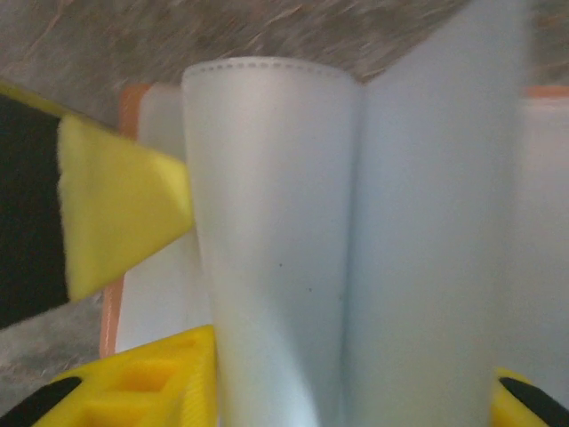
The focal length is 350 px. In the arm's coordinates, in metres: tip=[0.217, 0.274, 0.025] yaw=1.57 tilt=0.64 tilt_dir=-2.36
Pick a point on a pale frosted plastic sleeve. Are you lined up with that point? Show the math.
Pale frosted plastic sleeve: at (428, 280)
Spot straight below the gripper: (289, 341)
Gap right in the picture ~ 0.034 m
Gap up in the picture ~ 0.018 m
Picture right, in the arm's axes = (cos(yaw), sin(yaw)) = (cos(1.57), sin(1.57)) = (0.001, 1.000)
Picture up, in the arm's axes = (-sin(yaw), cos(yaw)) = (-1.000, 0.001)
Move = gap right * picture right + gap up * picture up = 0.034 * (0.001, 1.000) + 0.018 * (-1.000, 0.001) = (-0.018, 0.034) m
Goal = tip + move = (0.217, 0.274) + (-0.018, 0.034) = (0.199, 0.308) m
Distance to move = sqrt((-0.018)**2 + 0.034**2) = 0.038 m
Lined up (within 0.02 m)? 0.038 >= 0.02, so no
